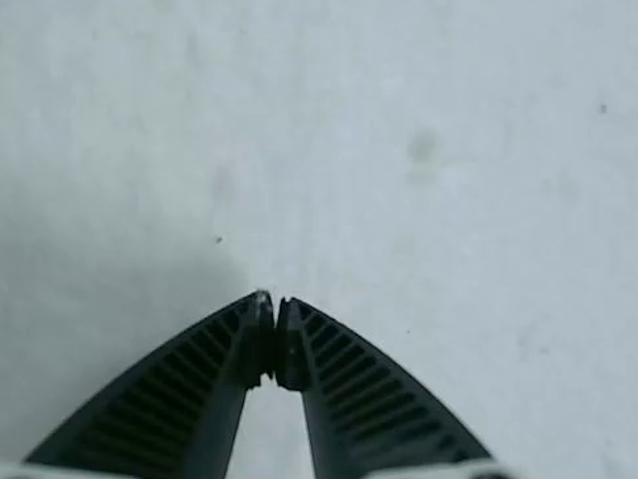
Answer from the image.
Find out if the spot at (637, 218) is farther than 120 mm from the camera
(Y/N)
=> Y.
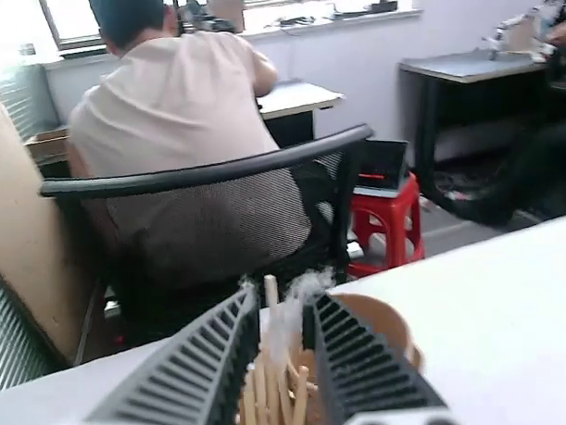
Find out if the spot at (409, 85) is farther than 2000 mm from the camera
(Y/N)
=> Y.
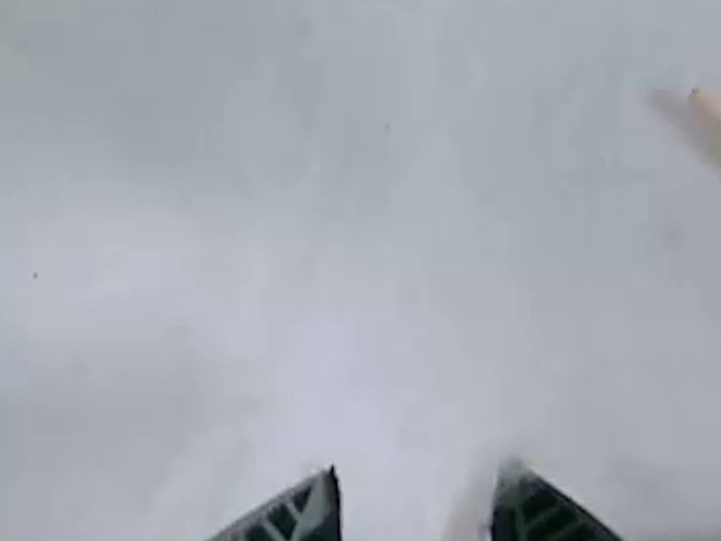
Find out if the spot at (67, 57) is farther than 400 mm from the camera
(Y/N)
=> N.
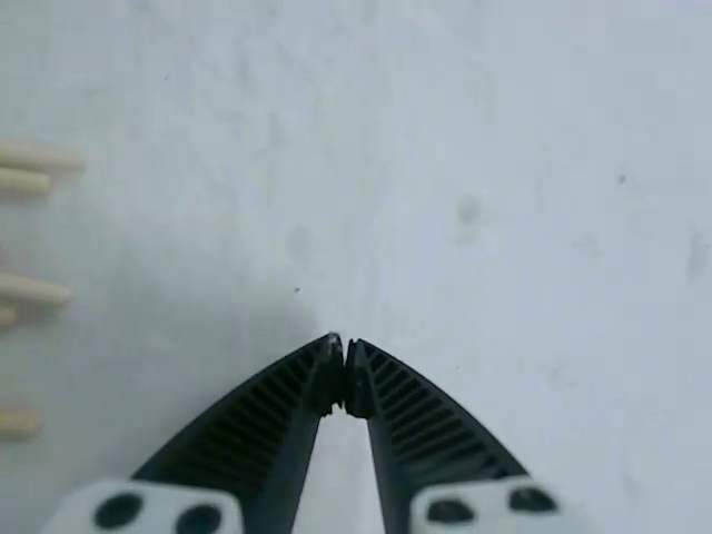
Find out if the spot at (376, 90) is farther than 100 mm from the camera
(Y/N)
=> Y.
